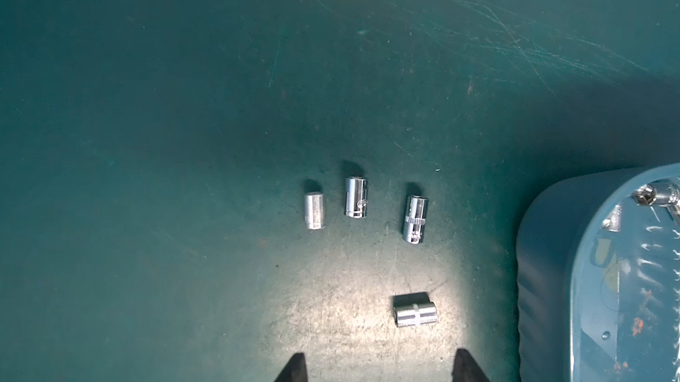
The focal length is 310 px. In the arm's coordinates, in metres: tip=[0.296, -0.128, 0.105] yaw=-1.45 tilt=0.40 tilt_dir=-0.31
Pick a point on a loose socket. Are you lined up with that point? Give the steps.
Loose socket: pixel (415, 310)
Spot straight below the gripper: (355, 240)
Error right in the image ≈ 0.035 m
Error up in the image ≈ -0.041 m
Image right, in the arm's axes = (cos(yaw), sin(yaw)) = (cos(-1.45), sin(-1.45)) = (0.121, -0.993)
Image up, in the arm's axes = (-sin(yaw), cos(yaw)) = (0.993, 0.121)
Move = error right × image right + error up × image up = 0.035 × (0.121, -0.993) + (-0.041) × (0.993, 0.121) = (-0.036, -0.040) m
Goal = tip + move = (0.296, -0.128) + (-0.036, -0.040) = (0.260, -0.168) m
Distance to move = √((-0.036)² + (-0.040)²) = 0.054 m
Lined up (within 0.02 m)? 0.054 ≥ 0.02, so no
